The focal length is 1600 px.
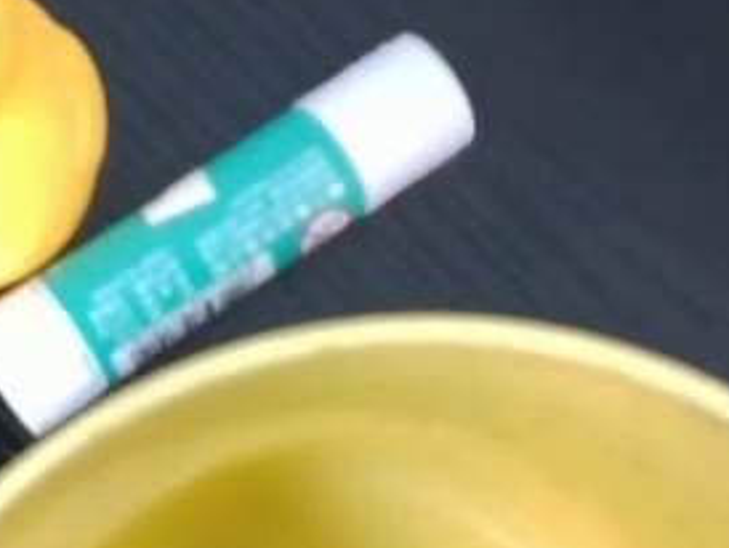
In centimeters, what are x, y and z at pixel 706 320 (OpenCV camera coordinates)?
(6.3, 0.9, 30.4)

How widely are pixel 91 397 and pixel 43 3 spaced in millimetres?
73

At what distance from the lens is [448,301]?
29.3cm

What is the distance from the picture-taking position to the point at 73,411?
0.868 feet

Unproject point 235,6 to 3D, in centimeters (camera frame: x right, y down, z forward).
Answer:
(-2.4, -4.9, 29.6)

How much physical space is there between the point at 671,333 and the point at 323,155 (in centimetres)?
7.5

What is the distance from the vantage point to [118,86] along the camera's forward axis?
28.6 cm

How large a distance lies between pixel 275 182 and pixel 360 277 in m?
0.027

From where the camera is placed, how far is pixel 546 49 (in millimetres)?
307

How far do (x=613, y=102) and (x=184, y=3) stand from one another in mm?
82

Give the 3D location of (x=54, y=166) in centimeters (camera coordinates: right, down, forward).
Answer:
(-5.1, -1.8, 26.1)

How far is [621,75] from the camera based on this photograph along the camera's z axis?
31.0 cm

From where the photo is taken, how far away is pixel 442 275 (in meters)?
0.293

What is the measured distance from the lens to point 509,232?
0.298 meters

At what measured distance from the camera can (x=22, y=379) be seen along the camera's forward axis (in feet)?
0.851

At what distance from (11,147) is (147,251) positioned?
28 millimetres

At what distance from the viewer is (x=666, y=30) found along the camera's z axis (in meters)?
0.314
